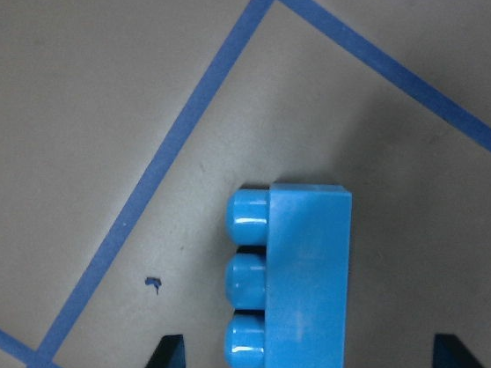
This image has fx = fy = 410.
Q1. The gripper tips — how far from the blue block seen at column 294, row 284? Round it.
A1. around 3 cm

